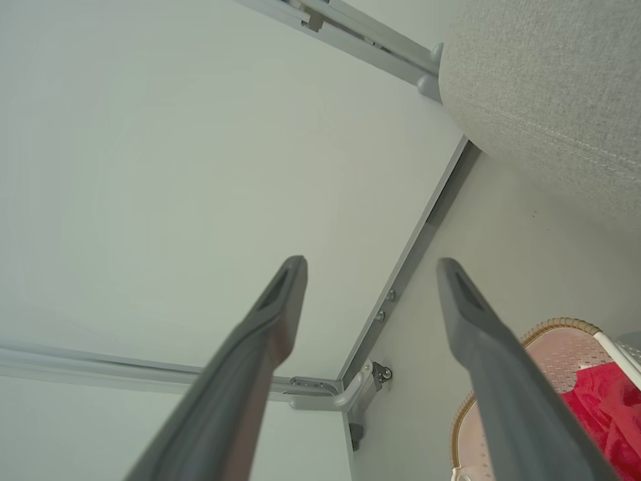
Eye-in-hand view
The depth of pixel [297, 242] exceeds that of pixel [274, 18] by 23.7 centimetres.
The distance between the lens and pixel [395, 333] is 99.5 centimetres.
The distance between the lens and pixel [623, 75] is 15.0 centimetres.
The camera depth at pixel [3, 262] is 82.0 centimetres.
Looking at pixel [317, 377] and pixel [148, 244], the camera sits closer to pixel [148, 244].
A string stretched from pixel [148, 244] to pixel [3, 262] would measure 33.3 centimetres.
